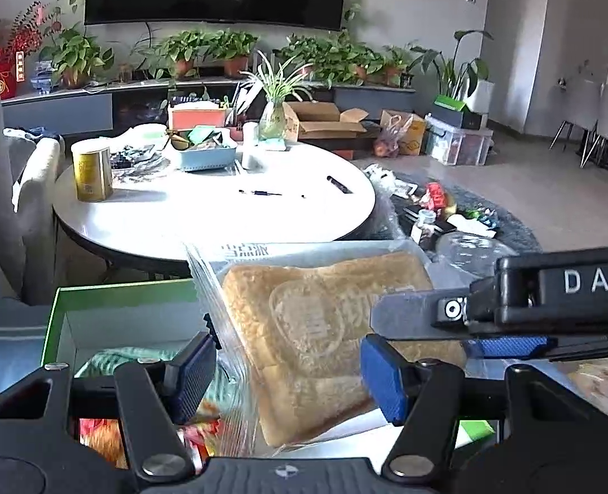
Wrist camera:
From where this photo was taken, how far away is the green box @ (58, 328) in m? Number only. 0.28
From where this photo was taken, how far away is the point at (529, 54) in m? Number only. 3.46
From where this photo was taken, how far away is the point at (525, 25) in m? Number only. 3.37
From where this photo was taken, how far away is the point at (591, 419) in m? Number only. 0.07
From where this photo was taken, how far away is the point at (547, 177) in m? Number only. 2.88
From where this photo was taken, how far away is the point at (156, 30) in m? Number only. 2.06
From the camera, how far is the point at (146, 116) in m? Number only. 2.09
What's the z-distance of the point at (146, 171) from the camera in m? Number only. 0.94
